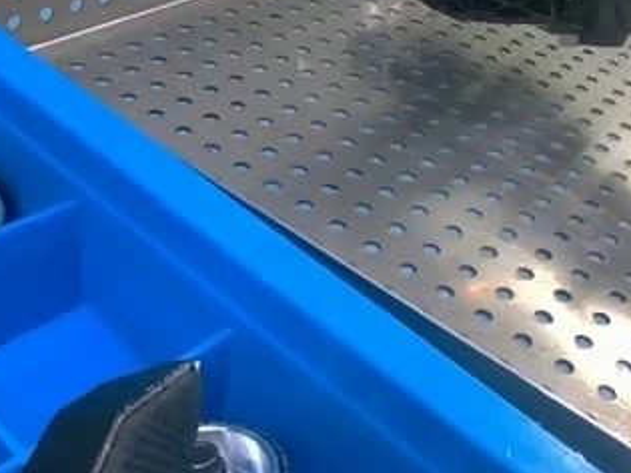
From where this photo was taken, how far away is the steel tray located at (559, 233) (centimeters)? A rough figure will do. The depth is 29 centimeters.
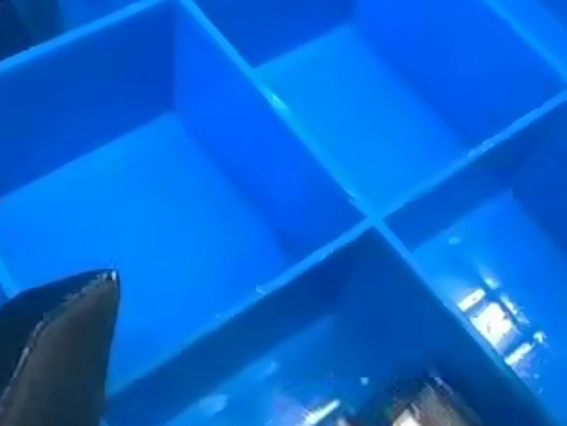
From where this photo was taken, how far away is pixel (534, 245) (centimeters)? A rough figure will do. The depth is 15 centimeters.
